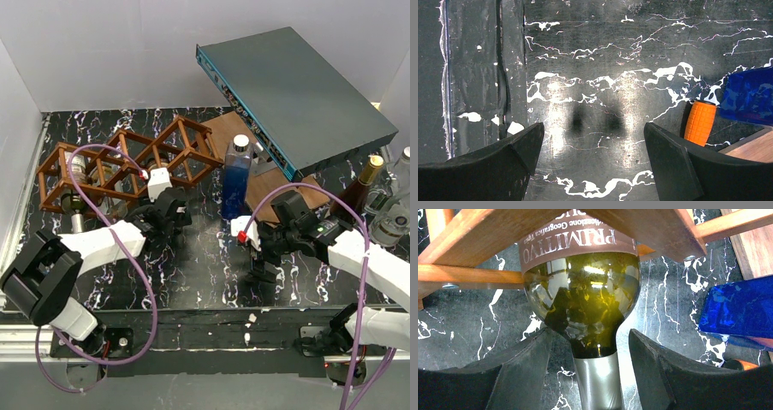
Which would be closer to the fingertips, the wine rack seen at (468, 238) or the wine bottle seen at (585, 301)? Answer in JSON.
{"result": "wine bottle"}
